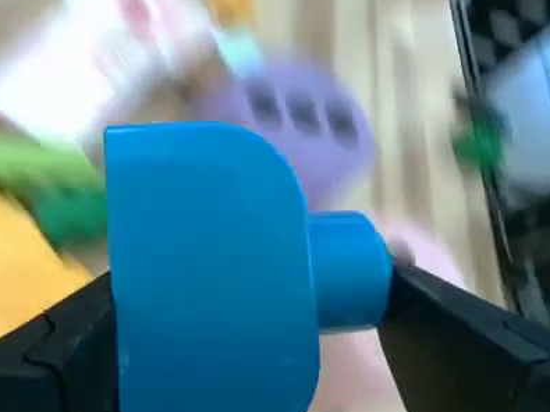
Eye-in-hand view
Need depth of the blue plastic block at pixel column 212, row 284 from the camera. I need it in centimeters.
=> 7.9
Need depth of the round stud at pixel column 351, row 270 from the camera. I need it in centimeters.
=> 9.0
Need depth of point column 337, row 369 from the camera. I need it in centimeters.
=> 26.4
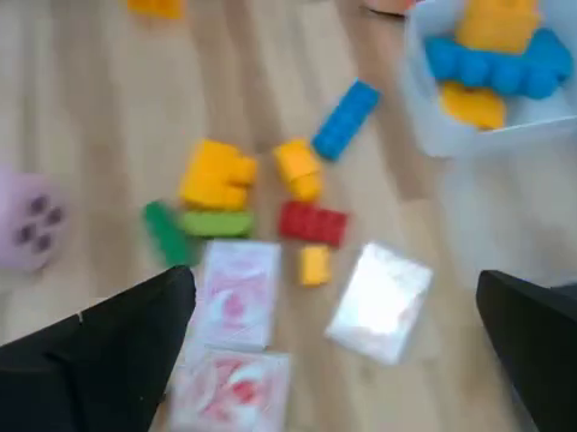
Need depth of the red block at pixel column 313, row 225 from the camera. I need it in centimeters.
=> 36.5
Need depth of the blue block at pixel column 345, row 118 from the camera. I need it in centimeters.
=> 40.9
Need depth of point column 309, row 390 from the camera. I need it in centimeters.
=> 34.1
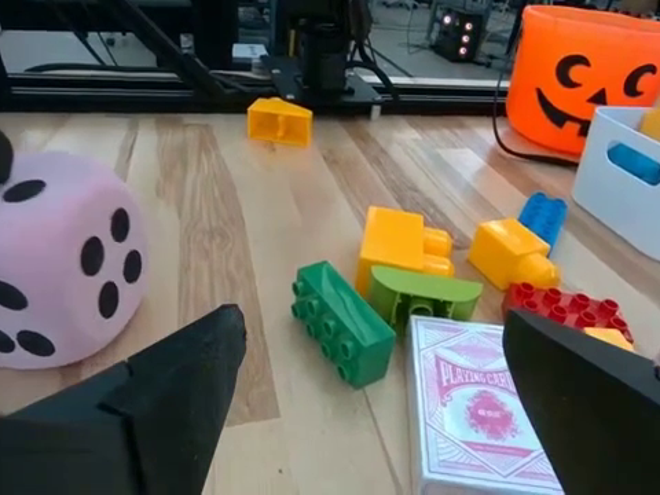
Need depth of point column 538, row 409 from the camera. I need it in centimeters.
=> 9.1
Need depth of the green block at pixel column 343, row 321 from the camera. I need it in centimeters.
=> 21.6
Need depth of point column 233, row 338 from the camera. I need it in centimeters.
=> 9.8
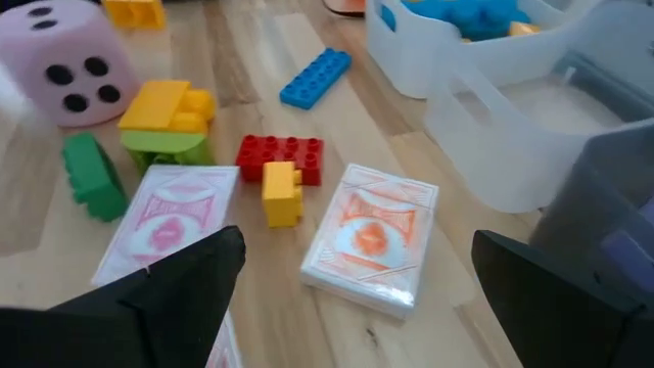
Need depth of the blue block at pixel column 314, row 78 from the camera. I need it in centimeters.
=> 33.3
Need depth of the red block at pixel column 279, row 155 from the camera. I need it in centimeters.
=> 24.8
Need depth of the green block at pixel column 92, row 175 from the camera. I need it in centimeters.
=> 21.8
